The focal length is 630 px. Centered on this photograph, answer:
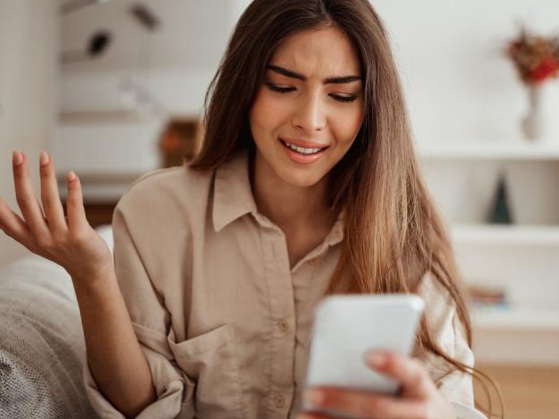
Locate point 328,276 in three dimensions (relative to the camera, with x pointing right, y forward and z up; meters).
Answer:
(0.09, 1.15, -0.12)

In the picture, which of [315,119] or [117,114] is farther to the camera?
[117,114]

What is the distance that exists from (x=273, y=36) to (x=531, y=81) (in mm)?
2511

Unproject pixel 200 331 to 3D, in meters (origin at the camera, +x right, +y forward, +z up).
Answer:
(-0.14, 1.12, -0.21)

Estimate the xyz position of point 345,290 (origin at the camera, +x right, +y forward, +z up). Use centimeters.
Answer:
(12, 113, -15)

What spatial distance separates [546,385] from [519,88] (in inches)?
61.4

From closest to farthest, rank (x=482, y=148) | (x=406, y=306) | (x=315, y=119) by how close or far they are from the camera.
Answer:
(x=406, y=306)
(x=315, y=119)
(x=482, y=148)

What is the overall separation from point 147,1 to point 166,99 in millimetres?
610

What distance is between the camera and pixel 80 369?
1156 millimetres

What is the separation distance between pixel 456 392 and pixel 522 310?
2.54 m

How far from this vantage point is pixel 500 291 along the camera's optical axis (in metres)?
3.37

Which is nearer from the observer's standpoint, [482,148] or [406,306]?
[406,306]

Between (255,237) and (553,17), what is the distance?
2847mm

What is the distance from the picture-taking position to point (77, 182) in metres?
0.82

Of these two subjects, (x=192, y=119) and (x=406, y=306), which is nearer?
(x=406, y=306)

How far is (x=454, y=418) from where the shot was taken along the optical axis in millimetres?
813

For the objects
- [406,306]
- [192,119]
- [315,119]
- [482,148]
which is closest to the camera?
[406,306]

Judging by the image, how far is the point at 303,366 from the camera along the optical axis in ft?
3.64

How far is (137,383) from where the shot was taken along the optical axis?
1.02 meters

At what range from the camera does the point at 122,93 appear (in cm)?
387

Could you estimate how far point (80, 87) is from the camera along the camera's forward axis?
12.8 feet

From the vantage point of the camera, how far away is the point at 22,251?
3.89 m

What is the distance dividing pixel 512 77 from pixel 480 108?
0.79 feet
